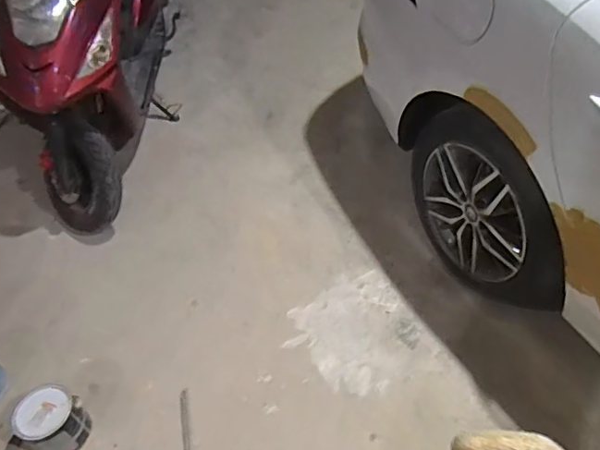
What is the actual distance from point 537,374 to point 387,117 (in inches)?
37.66

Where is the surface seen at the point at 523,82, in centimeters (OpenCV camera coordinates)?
(52.6, -33.3, 121.8)

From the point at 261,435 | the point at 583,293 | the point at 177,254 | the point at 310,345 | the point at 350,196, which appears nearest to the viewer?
the point at 583,293

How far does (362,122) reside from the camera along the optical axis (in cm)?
232.7

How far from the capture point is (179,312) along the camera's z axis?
1.767 meters

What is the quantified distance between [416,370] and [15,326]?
129.1 centimetres

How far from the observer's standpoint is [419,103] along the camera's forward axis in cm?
161.1

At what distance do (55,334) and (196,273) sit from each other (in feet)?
1.581

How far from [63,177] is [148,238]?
34.9 centimetres

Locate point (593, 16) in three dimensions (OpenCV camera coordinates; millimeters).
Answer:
(617, -438, 1085)

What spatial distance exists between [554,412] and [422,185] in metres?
0.807

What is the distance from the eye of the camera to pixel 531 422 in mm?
1510

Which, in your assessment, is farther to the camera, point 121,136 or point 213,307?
point 121,136

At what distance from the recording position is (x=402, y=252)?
1.896m

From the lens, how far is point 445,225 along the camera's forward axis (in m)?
1.716

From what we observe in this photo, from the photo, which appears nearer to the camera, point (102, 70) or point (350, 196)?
point (102, 70)

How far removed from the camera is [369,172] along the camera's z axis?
2.177m

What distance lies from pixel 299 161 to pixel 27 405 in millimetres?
1289

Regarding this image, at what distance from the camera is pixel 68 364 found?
1.660 metres

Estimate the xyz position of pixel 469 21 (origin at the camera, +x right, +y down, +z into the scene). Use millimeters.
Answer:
(432, -515, 1331)

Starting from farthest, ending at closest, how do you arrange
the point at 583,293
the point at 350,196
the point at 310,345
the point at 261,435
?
the point at 350,196, the point at 310,345, the point at 261,435, the point at 583,293

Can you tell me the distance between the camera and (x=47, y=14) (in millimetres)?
1688

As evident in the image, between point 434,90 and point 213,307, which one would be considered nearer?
point 434,90
